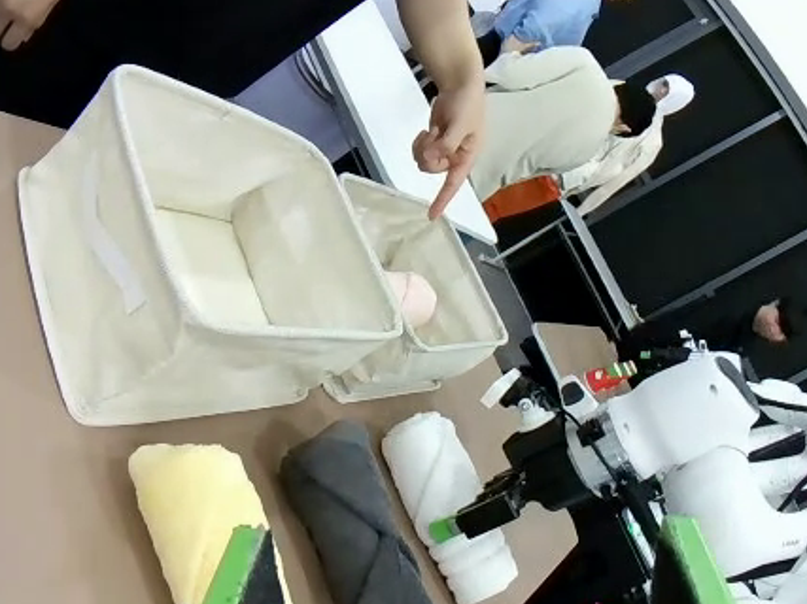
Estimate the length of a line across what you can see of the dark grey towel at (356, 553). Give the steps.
Real span ~ 6.6 cm
Opposite edges: (323, 567), (399, 536)
Span in the image = sqrt((399 - 323)**2 + (567 - 536)**2) = 82 px
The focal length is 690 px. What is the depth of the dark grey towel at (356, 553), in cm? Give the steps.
Depth = focal length * real span / span in the image = 690 * 6.6 / 82 = 55.5 cm
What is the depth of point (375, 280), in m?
0.63
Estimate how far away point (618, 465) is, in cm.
62.0
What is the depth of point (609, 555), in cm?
202.9
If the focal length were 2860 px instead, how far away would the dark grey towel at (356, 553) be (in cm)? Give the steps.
Depth = focal length * real span / span in the image = 2860 * 6.6 / 82 = 230.2 cm
